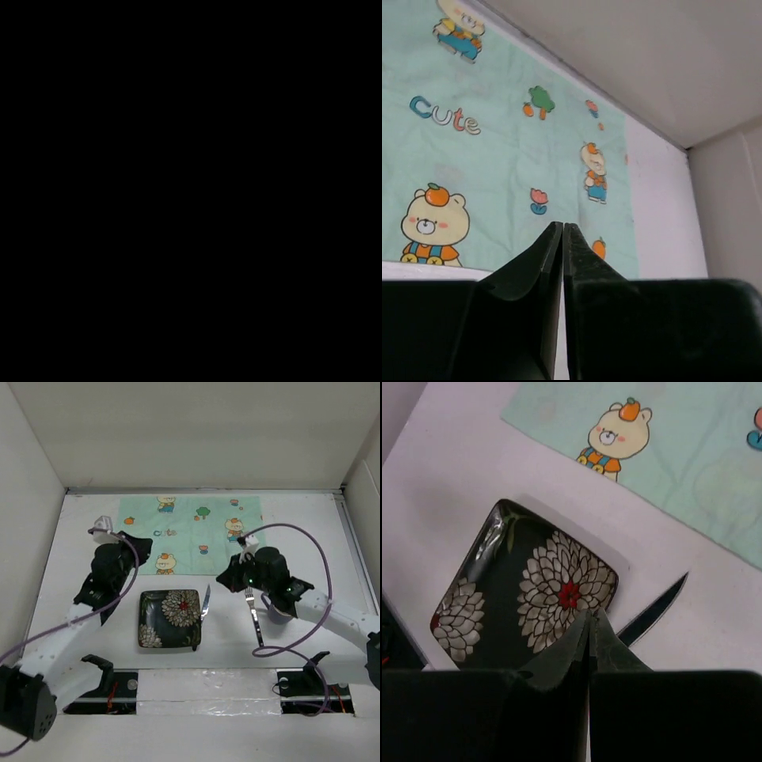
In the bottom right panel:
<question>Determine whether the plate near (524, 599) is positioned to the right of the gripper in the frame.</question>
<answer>Nope</answer>
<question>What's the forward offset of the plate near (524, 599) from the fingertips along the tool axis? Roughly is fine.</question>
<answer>~12 cm</answer>
